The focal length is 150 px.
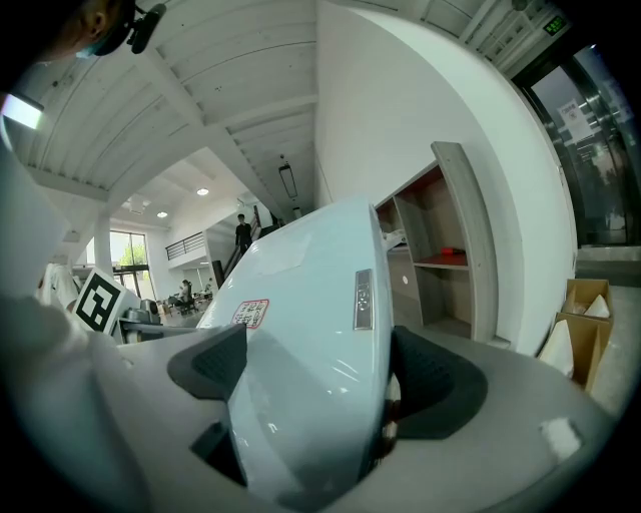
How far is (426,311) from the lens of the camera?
0.526m

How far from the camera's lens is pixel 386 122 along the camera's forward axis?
555mm

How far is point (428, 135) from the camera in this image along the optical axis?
388mm

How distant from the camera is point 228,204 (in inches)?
220.14

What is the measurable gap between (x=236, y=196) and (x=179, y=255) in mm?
3947

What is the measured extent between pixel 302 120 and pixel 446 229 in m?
2.160

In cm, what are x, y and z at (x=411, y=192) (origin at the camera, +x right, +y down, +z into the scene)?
(35.7, -24.0, 52.1)

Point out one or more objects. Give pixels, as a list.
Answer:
- panel (309,340)

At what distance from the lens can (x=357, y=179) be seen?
1125 millimetres

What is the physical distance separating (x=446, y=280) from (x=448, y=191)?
0.347 meters

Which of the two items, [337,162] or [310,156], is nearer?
[337,162]

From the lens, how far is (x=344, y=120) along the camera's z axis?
0.933 meters

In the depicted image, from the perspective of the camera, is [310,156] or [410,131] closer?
[410,131]

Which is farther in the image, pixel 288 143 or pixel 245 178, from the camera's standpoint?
pixel 245 178

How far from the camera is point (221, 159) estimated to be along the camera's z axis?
5.294 ft

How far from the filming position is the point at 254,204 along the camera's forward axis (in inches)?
234.46

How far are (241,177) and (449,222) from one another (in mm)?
2768

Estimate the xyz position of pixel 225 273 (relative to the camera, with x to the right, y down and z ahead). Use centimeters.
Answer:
(-227.0, 46.3, 327.3)
